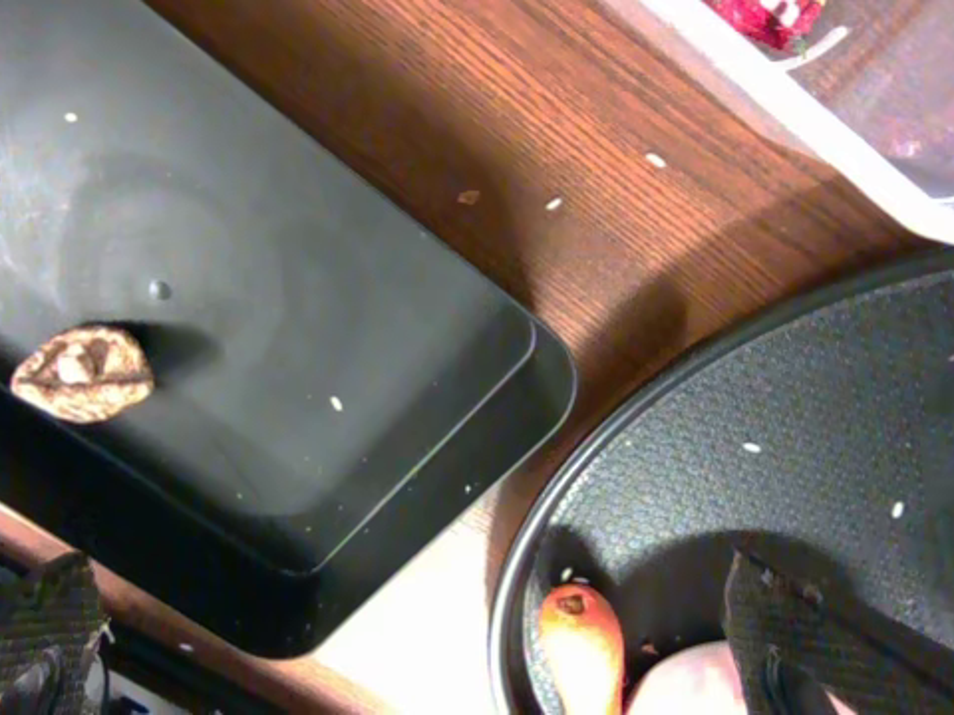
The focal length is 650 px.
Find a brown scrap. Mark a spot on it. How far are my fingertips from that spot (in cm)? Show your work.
Where the fingertips would meet: at (410, 587), depth ≈ 9.5 cm
Brown scrap: at (80, 374), depth ≈ 23.2 cm
Ahead = object depth - fingertip depth = 23.2 - 9.5 = 13.7 cm
Right of the fingertips ≈ -12.1 cm
Down from the fingertips ≈ -2.8 cm
Straight-line distance = sqrt(ahead^2 + right^2 + down^2) = sqrt(13.7^2 + (-12.1)^2 + (-2.8)^2) = 18.5 cm
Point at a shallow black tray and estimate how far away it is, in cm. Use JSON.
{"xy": [277, 340], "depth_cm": 24.9}
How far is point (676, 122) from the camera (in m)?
0.208
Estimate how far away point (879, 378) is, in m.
0.233
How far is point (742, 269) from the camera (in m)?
0.225
